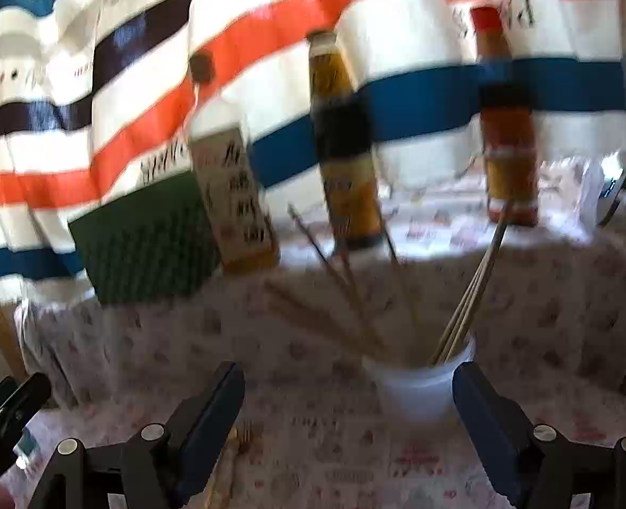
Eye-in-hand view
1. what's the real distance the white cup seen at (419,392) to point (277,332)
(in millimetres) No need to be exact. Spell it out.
one hundred eighty-five millimetres
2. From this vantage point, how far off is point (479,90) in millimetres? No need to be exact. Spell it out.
two hundred eighty millimetres
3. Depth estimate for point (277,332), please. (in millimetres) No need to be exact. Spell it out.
three hundred sixty-six millimetres
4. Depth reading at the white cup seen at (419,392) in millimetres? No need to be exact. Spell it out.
two hundred twenty-nine millimetres
